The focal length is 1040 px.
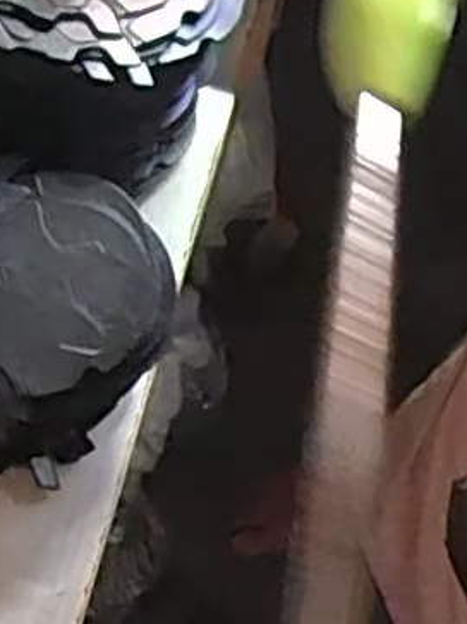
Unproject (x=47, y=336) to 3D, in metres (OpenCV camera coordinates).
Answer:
(-0.080, 0.010, 0.442)

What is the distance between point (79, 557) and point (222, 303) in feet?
2.56

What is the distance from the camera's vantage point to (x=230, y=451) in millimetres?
1317

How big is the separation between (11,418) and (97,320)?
0.184 feet

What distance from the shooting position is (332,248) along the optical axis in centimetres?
131.1

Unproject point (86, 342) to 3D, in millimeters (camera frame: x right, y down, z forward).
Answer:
(-63, 13, 445)

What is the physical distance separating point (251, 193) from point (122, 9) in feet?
2.40

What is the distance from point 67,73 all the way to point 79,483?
0.20 metres

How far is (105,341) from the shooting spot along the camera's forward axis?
448mm

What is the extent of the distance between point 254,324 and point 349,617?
44.41 inches

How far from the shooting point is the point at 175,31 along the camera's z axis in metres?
0.47

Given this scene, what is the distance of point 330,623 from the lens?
0.596ft

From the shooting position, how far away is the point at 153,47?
0.46 m

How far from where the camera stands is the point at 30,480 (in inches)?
20.13

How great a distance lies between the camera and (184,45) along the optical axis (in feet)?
1.55

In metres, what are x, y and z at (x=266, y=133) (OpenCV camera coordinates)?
(0.036, -0.195, 1.141)

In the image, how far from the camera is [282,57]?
1.08m
